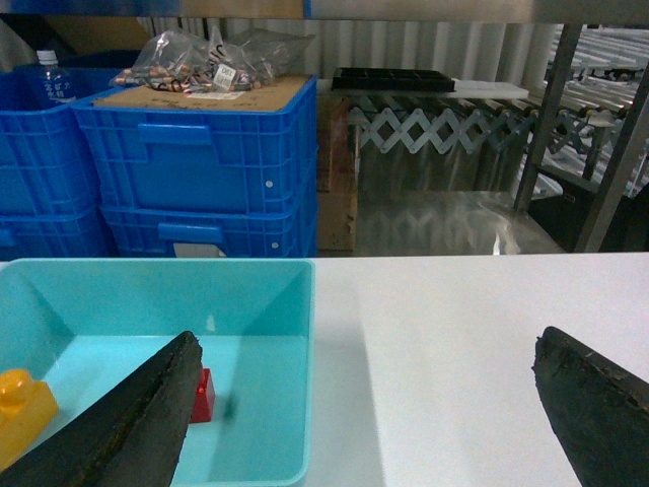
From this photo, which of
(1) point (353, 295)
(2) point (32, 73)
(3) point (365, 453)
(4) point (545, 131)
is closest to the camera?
(3) point (365, 453)

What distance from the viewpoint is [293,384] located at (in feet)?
1.352

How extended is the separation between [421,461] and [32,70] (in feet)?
3.544

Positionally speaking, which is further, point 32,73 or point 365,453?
point 32,73

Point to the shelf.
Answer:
(608, 162)

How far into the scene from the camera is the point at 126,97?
656 millimetres

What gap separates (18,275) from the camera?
42.0 centimetres

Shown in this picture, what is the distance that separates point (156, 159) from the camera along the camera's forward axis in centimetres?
61.3

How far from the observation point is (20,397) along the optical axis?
33.3cm

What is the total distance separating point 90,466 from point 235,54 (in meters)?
0.845

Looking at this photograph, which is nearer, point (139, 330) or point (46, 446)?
point (46, 446)

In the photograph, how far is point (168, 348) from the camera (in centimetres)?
9.0

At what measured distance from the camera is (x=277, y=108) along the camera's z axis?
2.087ft

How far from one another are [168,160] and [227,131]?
0.107 meters

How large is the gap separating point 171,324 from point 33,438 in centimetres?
15.4

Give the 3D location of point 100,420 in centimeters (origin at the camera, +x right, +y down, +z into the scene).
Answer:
(-3.9, 2.9, 6.9)

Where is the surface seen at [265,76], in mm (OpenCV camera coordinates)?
(-128, -353, 810)

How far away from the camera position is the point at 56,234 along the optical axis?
64.2 cm
